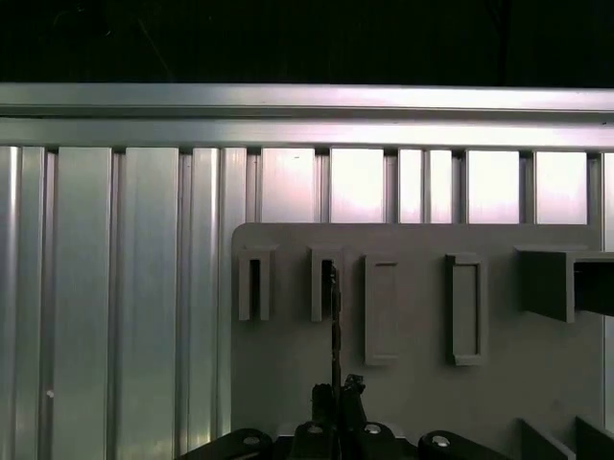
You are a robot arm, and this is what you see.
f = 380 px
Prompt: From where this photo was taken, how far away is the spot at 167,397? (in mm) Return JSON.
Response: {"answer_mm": 216}

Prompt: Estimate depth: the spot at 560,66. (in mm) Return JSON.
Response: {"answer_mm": 1027}

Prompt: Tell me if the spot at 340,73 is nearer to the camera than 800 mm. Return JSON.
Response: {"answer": false}

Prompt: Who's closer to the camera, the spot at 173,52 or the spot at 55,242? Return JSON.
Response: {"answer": "spot at 55,242"}

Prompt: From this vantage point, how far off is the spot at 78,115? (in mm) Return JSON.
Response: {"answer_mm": 221}

